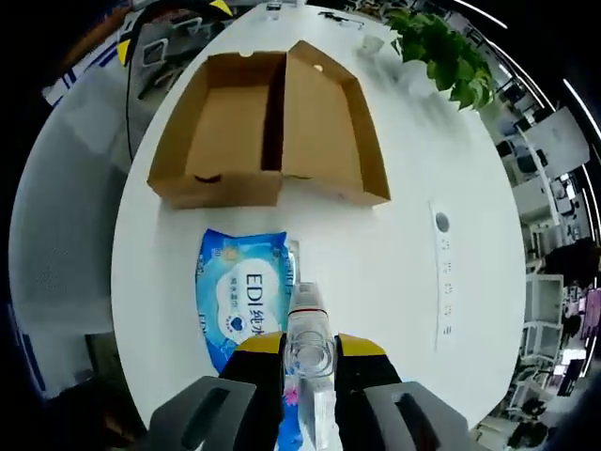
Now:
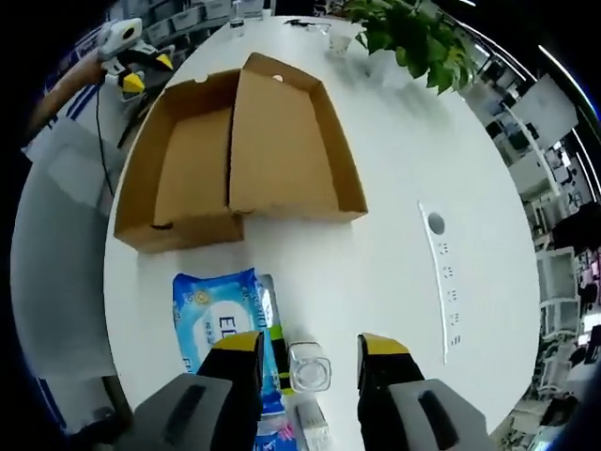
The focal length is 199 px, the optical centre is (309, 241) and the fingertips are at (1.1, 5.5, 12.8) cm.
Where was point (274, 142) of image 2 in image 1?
[316, 123]
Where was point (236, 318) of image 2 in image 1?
[264, 276]
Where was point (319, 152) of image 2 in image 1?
[350, 139]
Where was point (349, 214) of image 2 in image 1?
[375, 197]
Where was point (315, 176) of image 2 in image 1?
[347, 159]
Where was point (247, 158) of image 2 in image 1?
[295, 132]
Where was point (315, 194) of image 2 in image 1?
[344, 173]
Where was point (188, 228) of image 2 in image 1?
[226, 187]
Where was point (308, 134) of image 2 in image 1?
[342, 122]
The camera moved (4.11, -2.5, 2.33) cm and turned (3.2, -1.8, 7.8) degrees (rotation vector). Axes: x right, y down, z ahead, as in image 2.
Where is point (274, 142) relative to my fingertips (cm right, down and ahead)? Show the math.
Same point in image 1: (316, 123)
Lens distortion: too large to triangulate
Depth ≈ 22.3 cm
Right of the camera ≈ -4.3 cm
Down from the camera ≈ -12.4 cm
Offset = (right, down, depth) − fingertips = (-4.3, -12.4, 22.3) − (1.1, 5.5, 12.8) = (-5.4, -17.9, 9.5) cm
Is that point where the fingertips would close? no
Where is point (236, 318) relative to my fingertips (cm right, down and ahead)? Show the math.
Same point in image 1: (264, 276)
Lens distortion: too large to triangulate
Depth ≈ 19.1 cm
Right of the camera ≈ -7.8 cm
Down from the camera ≈ 8.3 cm
Offset = (right, down, depth) − fingertips = (-7.8, 8.3, 19.1) − (1.1, 5.5, 12.8) = (-8.9, 2.8, 6.3) cm
Is that point where the fingertips would close? no
